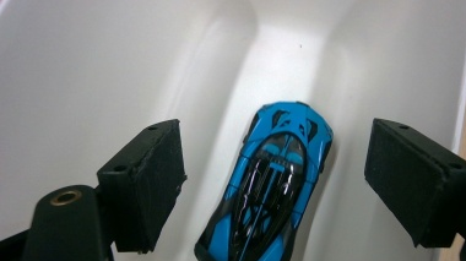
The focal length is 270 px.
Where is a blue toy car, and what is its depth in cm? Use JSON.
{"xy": [244, 245], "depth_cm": 18.8}
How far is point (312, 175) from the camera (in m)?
0.203
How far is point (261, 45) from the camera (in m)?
0.266
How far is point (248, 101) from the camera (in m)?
0.254
